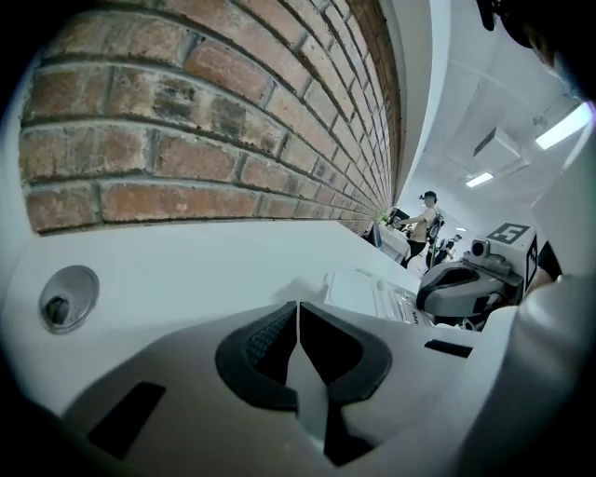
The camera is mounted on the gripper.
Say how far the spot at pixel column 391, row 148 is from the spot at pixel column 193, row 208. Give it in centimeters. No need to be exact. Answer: 110 cm
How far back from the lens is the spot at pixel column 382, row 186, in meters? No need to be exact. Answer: 1.13 m
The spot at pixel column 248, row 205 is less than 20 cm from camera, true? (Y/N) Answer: N
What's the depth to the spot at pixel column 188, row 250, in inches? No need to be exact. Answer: 6 in
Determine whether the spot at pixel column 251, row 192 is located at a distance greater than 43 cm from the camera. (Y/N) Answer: N
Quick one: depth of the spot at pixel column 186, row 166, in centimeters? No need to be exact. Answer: 14 cm
